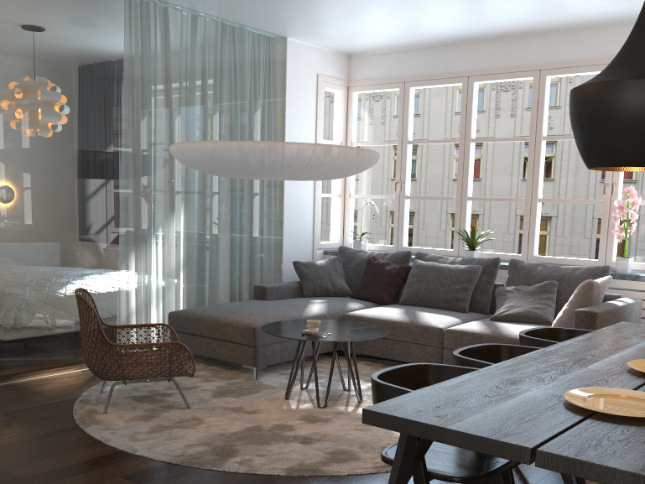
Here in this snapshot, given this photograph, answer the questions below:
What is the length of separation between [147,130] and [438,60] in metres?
2.88

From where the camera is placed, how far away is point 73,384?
5066 millimetres

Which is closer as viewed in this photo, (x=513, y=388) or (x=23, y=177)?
(x=513, y=388)

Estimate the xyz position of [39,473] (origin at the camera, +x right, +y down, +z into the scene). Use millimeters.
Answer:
(-1322, 1077, 3386)

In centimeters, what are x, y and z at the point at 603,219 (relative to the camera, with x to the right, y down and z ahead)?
(234, -19, 618)

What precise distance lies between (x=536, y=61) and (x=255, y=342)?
137 inches

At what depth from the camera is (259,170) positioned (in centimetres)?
482

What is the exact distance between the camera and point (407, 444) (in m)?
2.23

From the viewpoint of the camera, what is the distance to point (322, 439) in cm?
397

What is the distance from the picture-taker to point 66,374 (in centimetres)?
535

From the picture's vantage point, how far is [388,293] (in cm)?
647

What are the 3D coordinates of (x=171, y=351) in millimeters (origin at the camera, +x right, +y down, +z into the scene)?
(-893, 650, 4358)

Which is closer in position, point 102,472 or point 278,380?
point 102,472

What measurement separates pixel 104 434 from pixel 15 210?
1.89 metres

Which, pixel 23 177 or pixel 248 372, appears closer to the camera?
pixel 23 177

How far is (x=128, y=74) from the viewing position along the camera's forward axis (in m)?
5.74

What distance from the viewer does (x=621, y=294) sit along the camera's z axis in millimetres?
5780

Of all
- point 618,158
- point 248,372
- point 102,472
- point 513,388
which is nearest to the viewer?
point 618,158

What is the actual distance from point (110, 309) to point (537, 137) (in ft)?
12.7

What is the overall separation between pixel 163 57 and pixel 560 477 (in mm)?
4306

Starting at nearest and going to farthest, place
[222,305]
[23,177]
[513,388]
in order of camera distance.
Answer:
[513,388] < [23,177] < [222,305]

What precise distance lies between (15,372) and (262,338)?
172cm

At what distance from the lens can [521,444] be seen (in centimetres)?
188
